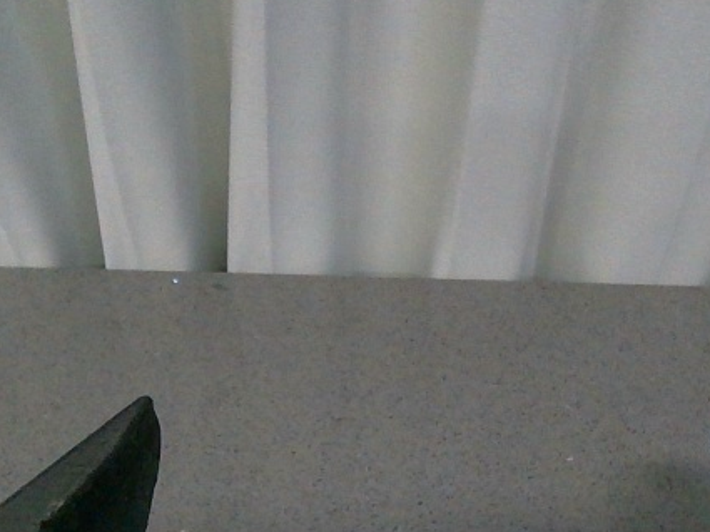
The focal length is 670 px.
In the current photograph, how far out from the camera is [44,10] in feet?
1.88

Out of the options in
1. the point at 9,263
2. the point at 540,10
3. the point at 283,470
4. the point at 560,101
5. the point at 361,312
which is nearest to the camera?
the point at 283,470

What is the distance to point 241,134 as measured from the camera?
585 millimetres

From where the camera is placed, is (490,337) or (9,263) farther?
(9,263)

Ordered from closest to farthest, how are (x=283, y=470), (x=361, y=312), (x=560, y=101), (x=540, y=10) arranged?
1. (x=283, y=470)
2. (x=540, y=10)
3. (x=560, y=101)
4. (x=361, y=312)

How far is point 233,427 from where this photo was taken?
1.599 feet

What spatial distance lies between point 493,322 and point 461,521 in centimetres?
22.6

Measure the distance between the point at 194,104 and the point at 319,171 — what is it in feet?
0.42

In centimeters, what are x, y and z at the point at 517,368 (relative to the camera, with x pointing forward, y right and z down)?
(54.7, 13.4, 8.5)

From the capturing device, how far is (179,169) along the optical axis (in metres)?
0.62

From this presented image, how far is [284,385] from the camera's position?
52.7cm

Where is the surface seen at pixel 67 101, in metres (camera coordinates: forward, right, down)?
(0.619, -0.264, -0.151)

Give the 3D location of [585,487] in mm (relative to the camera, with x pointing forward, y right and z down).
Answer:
(439, 154, 148)

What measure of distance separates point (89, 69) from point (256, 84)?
5.35 inches

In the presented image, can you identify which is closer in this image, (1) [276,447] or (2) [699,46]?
(1) [276,447]

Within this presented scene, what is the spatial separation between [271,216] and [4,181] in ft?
0.82

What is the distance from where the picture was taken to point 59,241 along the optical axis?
685 millimetres

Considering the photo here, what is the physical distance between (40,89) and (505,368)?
18.95 inches

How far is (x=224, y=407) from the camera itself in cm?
50.5

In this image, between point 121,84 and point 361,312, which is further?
point 361,312

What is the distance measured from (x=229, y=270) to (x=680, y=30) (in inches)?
18.09

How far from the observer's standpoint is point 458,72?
0.57 m

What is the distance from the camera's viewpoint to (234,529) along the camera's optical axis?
410mm
